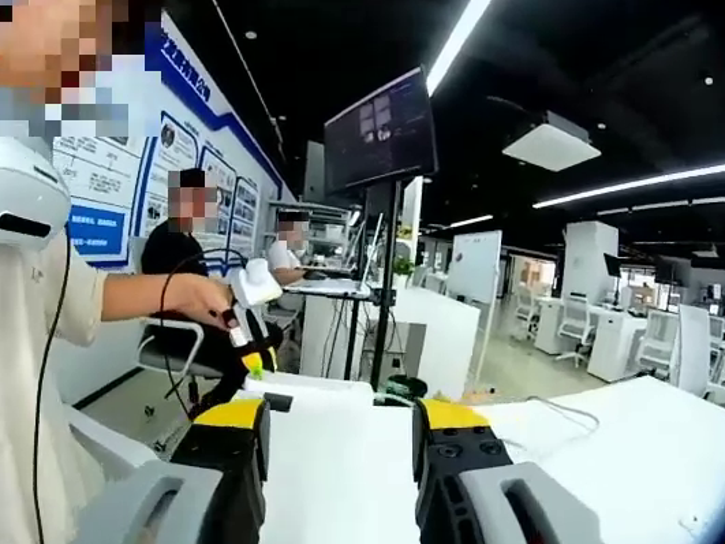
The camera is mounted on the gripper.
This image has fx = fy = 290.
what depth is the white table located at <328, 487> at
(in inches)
It's roughly 9.6 inches from the lens.
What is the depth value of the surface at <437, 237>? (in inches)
218.2 inches.
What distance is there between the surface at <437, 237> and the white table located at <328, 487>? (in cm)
559.3 centimetres or so.
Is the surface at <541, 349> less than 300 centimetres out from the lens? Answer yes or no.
no
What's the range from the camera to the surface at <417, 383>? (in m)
1.707 metres.
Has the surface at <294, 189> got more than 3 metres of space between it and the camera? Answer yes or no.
yes
